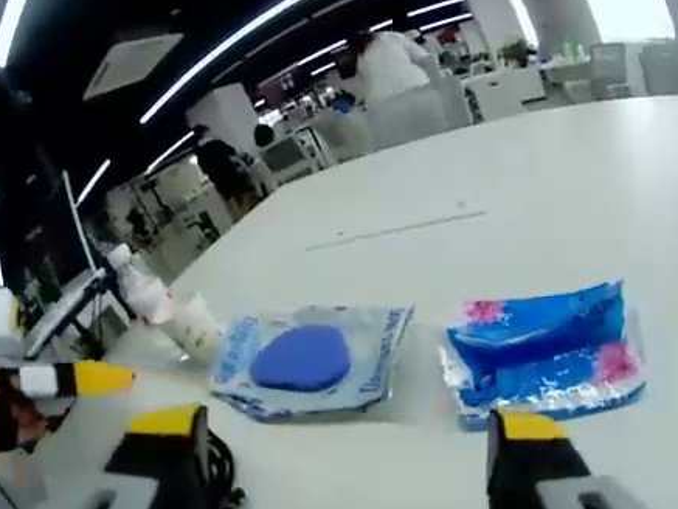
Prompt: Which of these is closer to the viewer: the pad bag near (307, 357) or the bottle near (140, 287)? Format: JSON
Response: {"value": "pad bag"}

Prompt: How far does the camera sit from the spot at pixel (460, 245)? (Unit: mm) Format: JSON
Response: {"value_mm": 361}

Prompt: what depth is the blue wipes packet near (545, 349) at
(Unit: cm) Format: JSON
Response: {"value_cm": 17.7}

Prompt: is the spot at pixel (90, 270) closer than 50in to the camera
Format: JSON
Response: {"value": true}

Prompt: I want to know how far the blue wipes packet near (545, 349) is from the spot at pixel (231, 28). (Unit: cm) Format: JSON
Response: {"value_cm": 472.0}

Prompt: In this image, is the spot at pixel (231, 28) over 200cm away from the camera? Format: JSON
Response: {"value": true}

